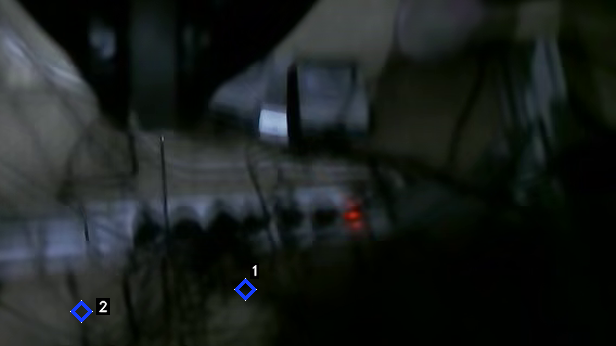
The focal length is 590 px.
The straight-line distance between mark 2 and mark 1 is 12 centimeters.
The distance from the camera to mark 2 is 41 centimeters.
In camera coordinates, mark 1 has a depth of 44 centimeters.
